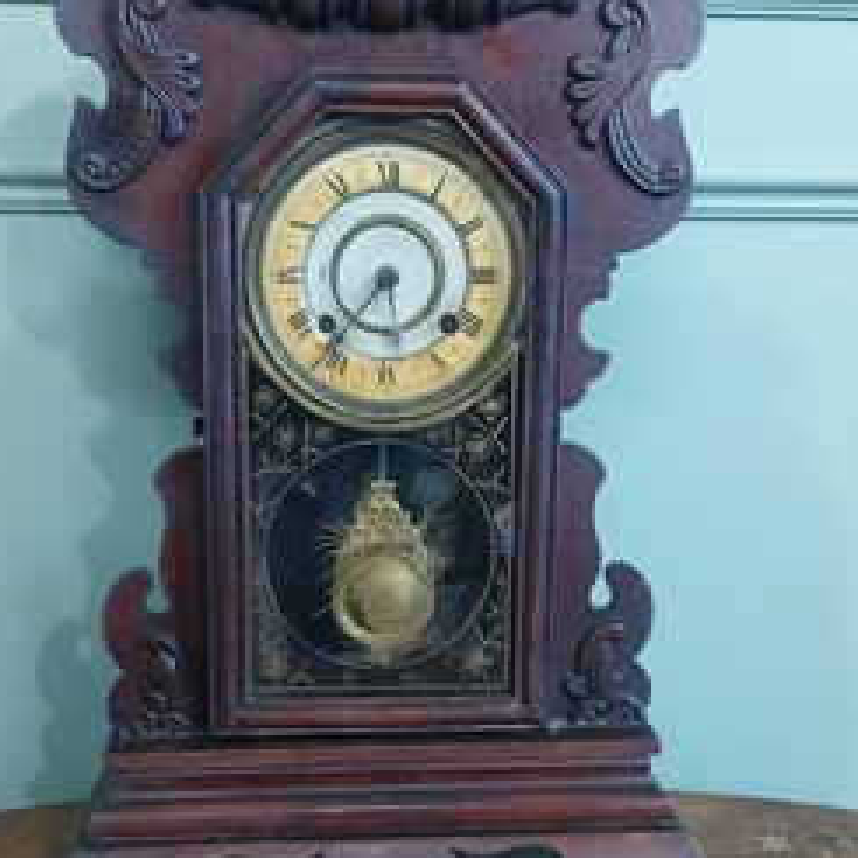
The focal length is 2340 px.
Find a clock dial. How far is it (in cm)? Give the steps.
Position in the image: (386, 274)
Edges: (379, 127), (390, 421)
Apparent size = sqrt((390 - 379)^2 + (421 - 127)^2) = 294 px
Real size: about 14.3 cm
Depth = focal length * real size / apparent size = 2340 * 14.3 / 294 = 113.8 cm
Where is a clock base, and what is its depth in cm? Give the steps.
Position in the image: (376, 824)
Edges: (82, 831), (677, 817)
Apparent size = sqrt((677 - 82)^2 + (831 - 817)^2) = 595 px
Real size: about 29.3 cm
Depth = focal length * real size / apparent size = 2340 * 29.3 / 595 = 115.2 cm
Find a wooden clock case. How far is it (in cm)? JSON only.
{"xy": [176, 162], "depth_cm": 112.6}
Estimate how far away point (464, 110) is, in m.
1.121
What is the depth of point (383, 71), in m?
1.121
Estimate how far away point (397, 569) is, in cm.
113.6
